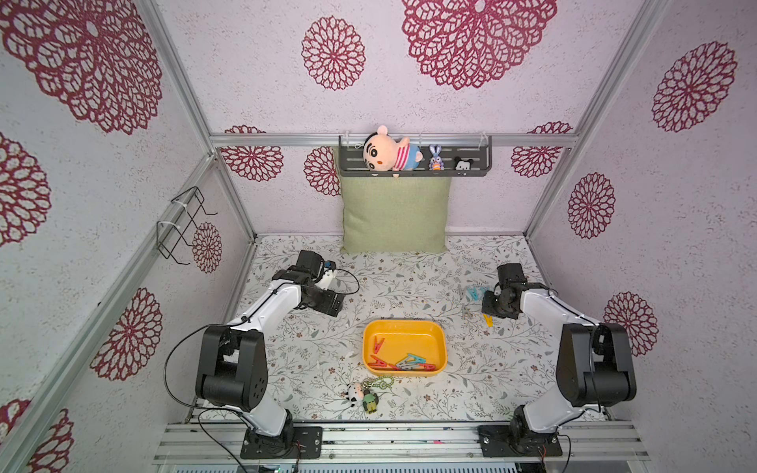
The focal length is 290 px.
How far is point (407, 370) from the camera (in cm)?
87.0
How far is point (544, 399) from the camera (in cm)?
59.7
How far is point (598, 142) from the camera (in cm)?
91.0
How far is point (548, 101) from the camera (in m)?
0.896
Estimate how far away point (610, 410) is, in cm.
85.8
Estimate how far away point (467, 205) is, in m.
1.200
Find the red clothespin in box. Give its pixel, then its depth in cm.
(377, 345), 91.9 cm
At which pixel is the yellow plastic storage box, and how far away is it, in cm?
(427, 339), 93.5 cm
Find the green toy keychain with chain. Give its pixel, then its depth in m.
(370, 399), 0.812 m
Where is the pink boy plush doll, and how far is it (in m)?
(382, 152), 0.857 m
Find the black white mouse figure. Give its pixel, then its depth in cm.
(460, 164), 93.6 cm
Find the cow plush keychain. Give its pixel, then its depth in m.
(354, 393), 0.815 m
